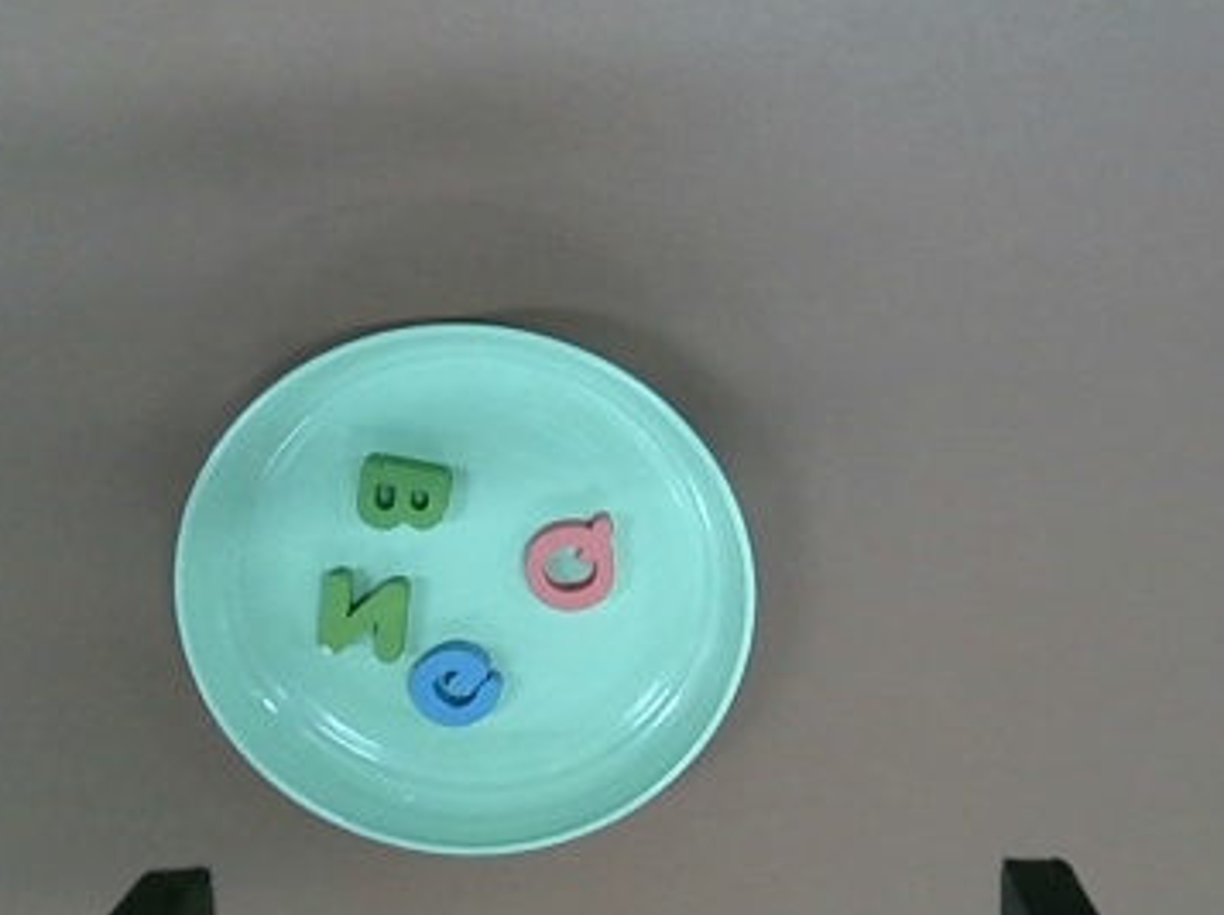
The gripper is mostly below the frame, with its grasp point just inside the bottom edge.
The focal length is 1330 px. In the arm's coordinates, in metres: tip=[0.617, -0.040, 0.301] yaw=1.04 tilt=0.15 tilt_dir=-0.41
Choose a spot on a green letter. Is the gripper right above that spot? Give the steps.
Green letter: pixel (351, 618)
Where the gripper would land: (639, 341)
Offset right in the image ≈ -0.104 m
Offset up in the image ≈ -0.097 m
Image right, in the arm's axes = (cos(yaw), sin(yaw)) = (cos(1.04), sin(1.04)) = (0.506, 0.862)
Image up, in the arm's axes = (-sin(yaw), cos(yaw)) = (-0.862, 0.506)
Move = offset right · image right + offset up · image up = -0.104 · (0.506, 0.862) + (-0.097) · (-0.862, 0.506) = (0.031, -0.139) m
Target = tip + move = (0.617, -0.040) + (0.031, -0.139) = (0.648, -0.179) m
Distance to move = √(0.031² + (-0.139)²) = 0.142 m
Lined up (within 0.02 m)? 0.142 ≥ 0.02, so no
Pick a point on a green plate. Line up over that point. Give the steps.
Green plate: pixel (533, 714)
Where the gripper would land: (639, 341)
Offset right in the image ≈ -0.042 m
Offset up in the image ≈ -0.140 m
Image right, in the arm's axes = (cos(yaw), sin(yaw)) = (cos(1.04), sin(1.04)) = (0.506, 0.862)
Image up, in the arm's axes = (-sin(yaw), cos(yaw)) = (-0.862, 0.506)
Move = offset right · image right + offset up · image up = -0.042 · (0.506, 0.862) + (-0.140) · (-0.862, 0.506) = (0.099, -0.107) m
Target = tip + move = (0.617, -0.040) + (0.099, -0.107) = (0.716, -0.147) m
Distance to move = √(0.099² + (-0.107)²) = 0.146 m
Lined up already (within 0.02 m)? 0.146 ≥ 0.02, so no
